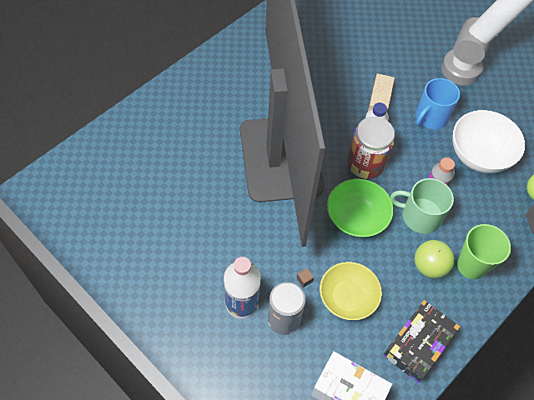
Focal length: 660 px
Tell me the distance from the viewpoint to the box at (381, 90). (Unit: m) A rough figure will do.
The box at (381, 90) sits 1.6m from the camera.
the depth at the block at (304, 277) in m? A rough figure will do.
Measured from the camera, the block at (304, 277) is 1.3m away.
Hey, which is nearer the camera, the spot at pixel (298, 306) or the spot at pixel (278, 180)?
Looking at the spot at pixel (298, 306) and the spot at pixel (278, 180), the camera sits closer to the spot at pixel (298, 306).
